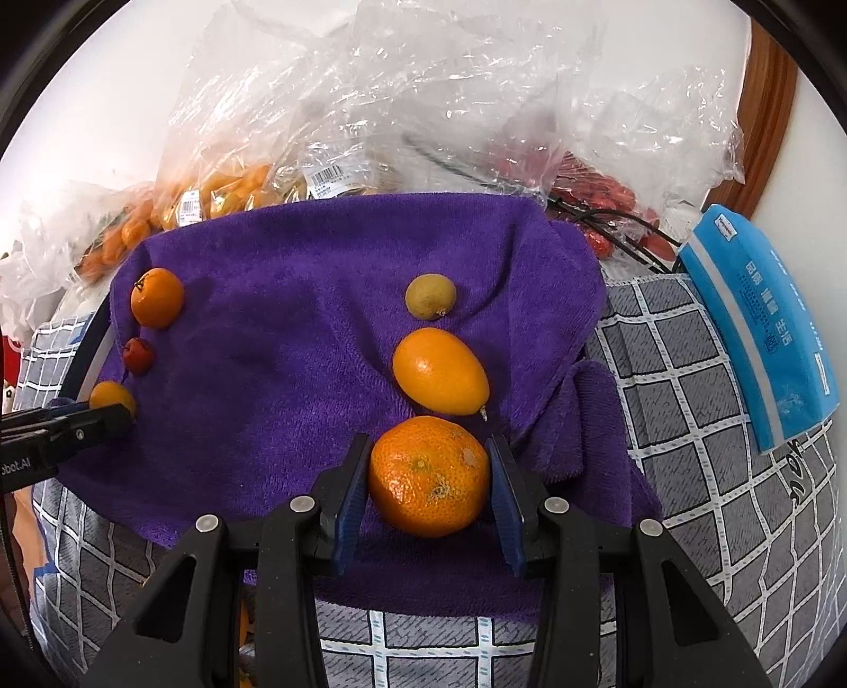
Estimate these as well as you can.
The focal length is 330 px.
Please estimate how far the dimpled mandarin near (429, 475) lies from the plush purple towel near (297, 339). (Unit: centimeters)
10.9 centimeters
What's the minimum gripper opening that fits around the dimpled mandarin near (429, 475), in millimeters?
39 millimeters
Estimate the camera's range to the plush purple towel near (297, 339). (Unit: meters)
0.163 meters
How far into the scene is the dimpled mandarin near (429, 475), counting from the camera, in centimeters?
9.3 centimeters
